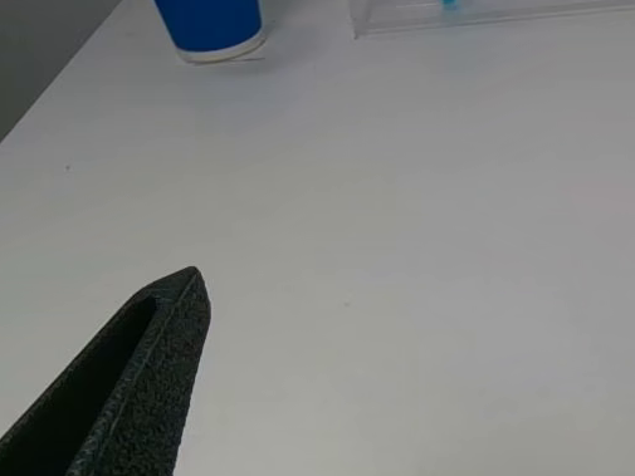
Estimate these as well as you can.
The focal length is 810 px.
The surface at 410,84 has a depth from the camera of 49.2 centimeters.
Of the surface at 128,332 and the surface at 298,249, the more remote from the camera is the surface at 298,249.
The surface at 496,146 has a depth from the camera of 41.4 centimeters.
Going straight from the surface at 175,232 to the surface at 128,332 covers 30.0 centimeters.
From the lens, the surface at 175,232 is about 40.7 centimeters away.
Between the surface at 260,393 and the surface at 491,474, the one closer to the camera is the surface at 491,474.
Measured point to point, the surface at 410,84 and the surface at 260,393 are 25.2 centimeters apart.
